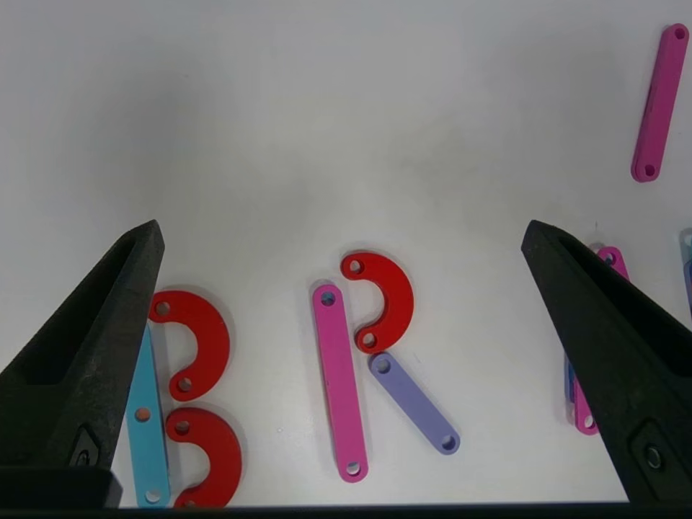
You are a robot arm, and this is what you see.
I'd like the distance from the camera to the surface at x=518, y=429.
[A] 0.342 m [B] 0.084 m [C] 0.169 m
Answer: A
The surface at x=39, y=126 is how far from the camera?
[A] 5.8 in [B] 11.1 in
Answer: B
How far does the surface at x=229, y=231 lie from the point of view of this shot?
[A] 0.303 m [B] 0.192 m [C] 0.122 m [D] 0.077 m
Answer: A
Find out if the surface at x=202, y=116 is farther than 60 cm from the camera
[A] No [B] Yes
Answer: A
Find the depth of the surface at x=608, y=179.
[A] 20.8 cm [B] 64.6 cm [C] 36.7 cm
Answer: C
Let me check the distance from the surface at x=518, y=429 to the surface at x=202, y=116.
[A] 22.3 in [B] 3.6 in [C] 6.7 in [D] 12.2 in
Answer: D
